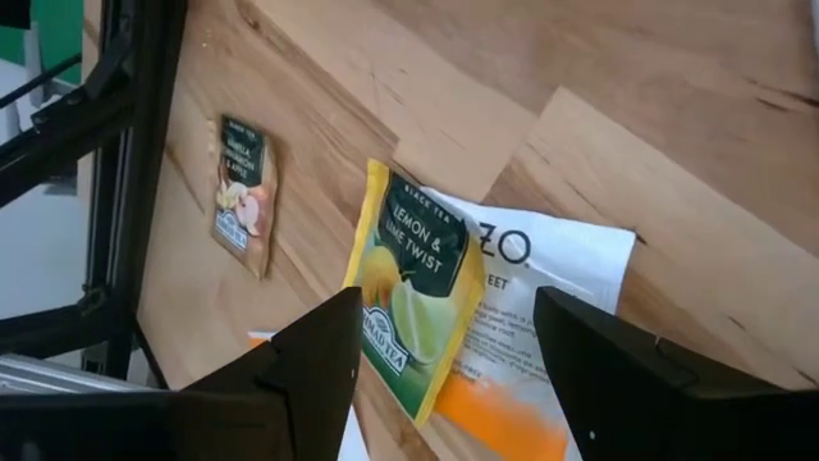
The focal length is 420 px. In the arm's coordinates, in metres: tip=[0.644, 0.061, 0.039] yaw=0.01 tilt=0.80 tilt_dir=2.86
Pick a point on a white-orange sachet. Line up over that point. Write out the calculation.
White-orange sachet: pixel (507, 333)
Where the gripper would land: (509, 285)
Gap right in the image: about 0.000 m
Gap up in the image: about -0.015 m
Image right, in the arm's axes = (cos(yaw), sin(yaw)) = (cos(0.01), sin(0.01)) = (1.000, 0.010)
Image up, in the arm's axes = (-sin(yaw), cos(yaw)) = (-0.010, 1.000)
Move = gap right * image right + gap up * image up = 0.000 * (1.000, 0.010) + (-0.015) * (-0.010, 1.000) = (0.000, -0.015) m
Target = tip + move = (0.644, 0.061) + (0.000, -0.015) = (0.644, 0.046) m
Distance to move = sqrt(0.000^2 + (-0.015)^2) = 0.015 m
Lined up before the move (within 0.02 m)? 0.015 < 0.02, so yes
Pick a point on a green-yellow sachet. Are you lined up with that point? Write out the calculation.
Green-yellow sachet: pixel (412, 305)
Where the gripper would land: (509, 285)
Gap right in the image: about -0.034 m
Gap up in the image: about -0.013 m
Image right, in the arm's axes = (cos(yaw), sin(yaw)) = (cos(0.01), sin(0.01)) = (1.000, 0.010)
Image up, in the arm's axes = (-sin(yaw), cos(yaw)) = (-0.010, 1.000)
Move = gap right * image right + gap up * image up = -0.034 * (1.000, 0.010) + (-0.013) * (-0.010, 1.000) = (-0.034, -0.013) m
Target = tip + move = (0.644, 0.061) + (-0.034, -0.013) = (0.610, 0.048) m
Distance to move = sqrt((-0.034)^2 + (-0.013)^2) = 0.036 m
Lined up (within 0.02 m)? 0.036 >= 0.02, so no
